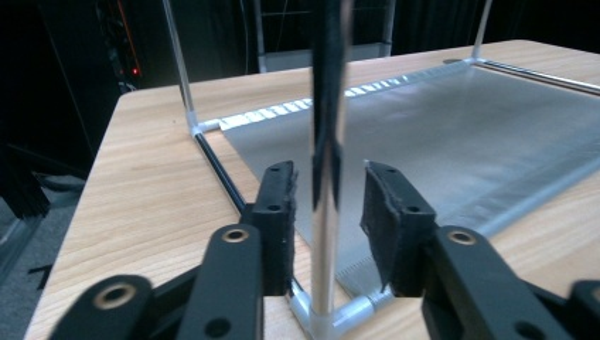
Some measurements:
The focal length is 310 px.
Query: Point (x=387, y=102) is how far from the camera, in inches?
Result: Maybe 15.6in.
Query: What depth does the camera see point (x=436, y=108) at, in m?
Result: 0.377m, roughly.
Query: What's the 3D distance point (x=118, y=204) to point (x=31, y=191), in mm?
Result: 1185mm
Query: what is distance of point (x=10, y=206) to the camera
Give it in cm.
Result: Roughly 107.5cm from the viewpoint.
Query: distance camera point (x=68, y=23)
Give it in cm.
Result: 100.7cm.
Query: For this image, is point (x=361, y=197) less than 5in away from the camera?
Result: nope
